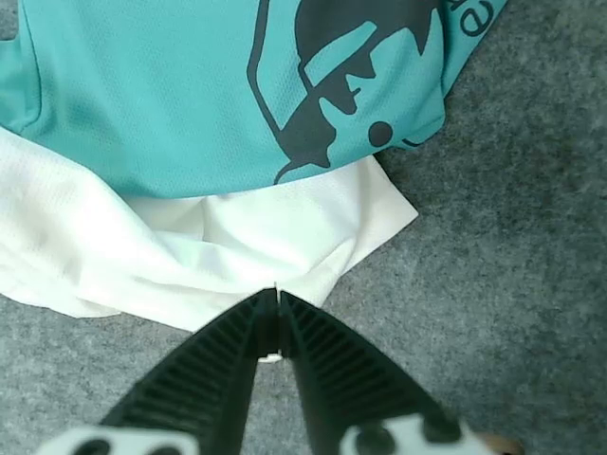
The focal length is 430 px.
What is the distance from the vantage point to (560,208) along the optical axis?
189mm

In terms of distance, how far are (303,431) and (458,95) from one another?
0.581 ft

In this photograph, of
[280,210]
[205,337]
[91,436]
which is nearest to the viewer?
[91,436]

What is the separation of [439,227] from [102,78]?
0.509 feet

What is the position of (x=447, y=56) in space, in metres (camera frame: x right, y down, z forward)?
(0.058, -0.069, 0.172)

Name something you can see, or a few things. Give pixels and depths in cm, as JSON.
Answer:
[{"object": "teal shirt", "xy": [191, 85], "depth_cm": 16.5}]

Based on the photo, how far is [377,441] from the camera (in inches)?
2.92

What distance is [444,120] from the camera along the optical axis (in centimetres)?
18.9

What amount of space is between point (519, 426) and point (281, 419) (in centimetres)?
11.5

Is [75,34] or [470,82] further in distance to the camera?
[470,82]

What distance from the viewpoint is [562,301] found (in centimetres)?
19.5

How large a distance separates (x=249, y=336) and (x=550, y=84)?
0.165 meters

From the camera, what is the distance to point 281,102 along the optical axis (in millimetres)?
163

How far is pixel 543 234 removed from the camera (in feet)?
0.628

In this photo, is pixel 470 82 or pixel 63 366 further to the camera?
pixel 63 366

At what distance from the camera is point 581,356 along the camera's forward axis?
197 millimetres

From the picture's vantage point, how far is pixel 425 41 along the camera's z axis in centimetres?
15.4

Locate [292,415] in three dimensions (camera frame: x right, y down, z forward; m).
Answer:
(-0.004, 0.095, 0.218)
